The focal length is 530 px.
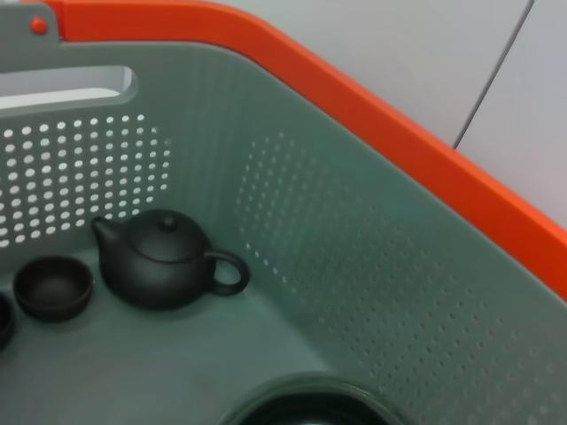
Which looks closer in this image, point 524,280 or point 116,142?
point 524,280

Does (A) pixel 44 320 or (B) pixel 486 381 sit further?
(A) pixel 44 320

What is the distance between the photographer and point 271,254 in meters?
0.43

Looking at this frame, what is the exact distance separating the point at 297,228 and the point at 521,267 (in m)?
0.17

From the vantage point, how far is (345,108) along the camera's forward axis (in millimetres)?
327

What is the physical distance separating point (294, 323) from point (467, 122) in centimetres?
20.2

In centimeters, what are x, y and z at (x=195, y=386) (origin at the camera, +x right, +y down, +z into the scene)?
(-6.5, 12.0, 37.8)

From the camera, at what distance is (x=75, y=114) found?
0.35m

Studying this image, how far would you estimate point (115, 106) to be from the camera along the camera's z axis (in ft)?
1.21

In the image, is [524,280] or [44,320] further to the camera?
[44,320]

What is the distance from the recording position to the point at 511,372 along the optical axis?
301mm

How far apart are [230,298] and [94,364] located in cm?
11.7

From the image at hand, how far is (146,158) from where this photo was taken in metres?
0.41

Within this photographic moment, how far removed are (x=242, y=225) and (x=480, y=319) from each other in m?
0.21

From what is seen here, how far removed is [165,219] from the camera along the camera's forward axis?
0.41 m

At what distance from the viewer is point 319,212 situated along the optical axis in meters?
0.38

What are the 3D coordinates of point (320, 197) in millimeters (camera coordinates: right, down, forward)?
(22, -13, 371)
